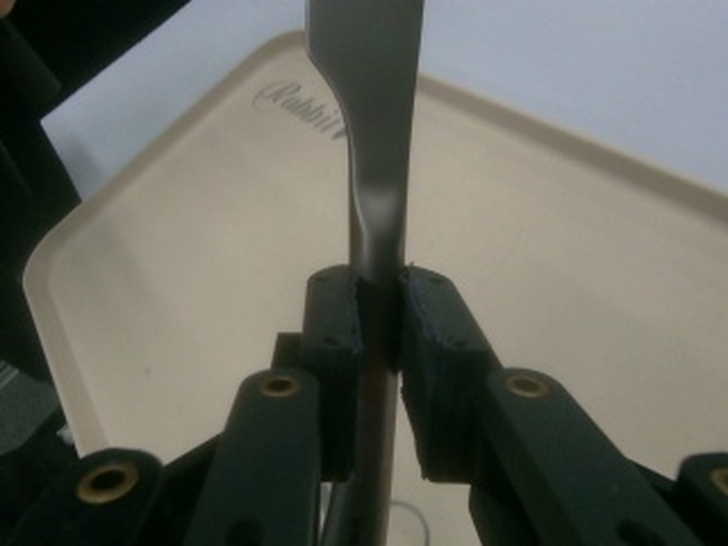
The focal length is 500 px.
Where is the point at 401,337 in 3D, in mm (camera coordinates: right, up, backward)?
(7, -12, -95)

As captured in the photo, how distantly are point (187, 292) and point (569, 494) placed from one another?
0.255m

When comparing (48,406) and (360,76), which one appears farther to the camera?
(48,406)

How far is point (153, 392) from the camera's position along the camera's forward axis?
0.249 m

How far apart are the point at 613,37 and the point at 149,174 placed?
300 mm

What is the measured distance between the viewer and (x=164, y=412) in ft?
0.791

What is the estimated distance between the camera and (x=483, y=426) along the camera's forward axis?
0.234 feet

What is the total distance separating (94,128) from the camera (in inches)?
16.28

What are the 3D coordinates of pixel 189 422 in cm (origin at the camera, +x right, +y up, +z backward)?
(-8.4, -7.2, -23.3)

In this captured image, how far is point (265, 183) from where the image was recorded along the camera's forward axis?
0.974 ft

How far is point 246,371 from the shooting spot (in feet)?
0.774

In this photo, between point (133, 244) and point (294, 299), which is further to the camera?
point (133, 244)

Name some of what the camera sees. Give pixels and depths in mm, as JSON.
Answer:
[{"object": "tray", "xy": [578, 296], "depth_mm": 199}]

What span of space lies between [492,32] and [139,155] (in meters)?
0.250

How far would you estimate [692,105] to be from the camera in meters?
0.229

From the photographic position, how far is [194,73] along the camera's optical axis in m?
0.399

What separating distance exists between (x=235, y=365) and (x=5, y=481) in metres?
0.175
